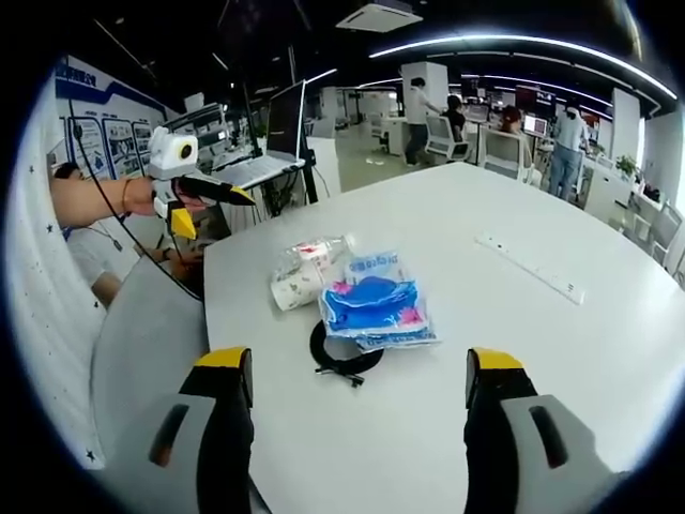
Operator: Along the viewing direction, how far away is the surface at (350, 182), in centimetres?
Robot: 302.6 cm from the camera.
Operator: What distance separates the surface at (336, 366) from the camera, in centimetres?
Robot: Roughly 26.5 cm from the viewpoint.
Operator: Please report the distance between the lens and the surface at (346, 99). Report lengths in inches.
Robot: Depth: 176.2 in.
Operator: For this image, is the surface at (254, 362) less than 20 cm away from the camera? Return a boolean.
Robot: false
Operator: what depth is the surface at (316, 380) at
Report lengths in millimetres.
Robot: Close to 259 mm.
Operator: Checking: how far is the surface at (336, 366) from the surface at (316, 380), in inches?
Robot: About 1.4 in.
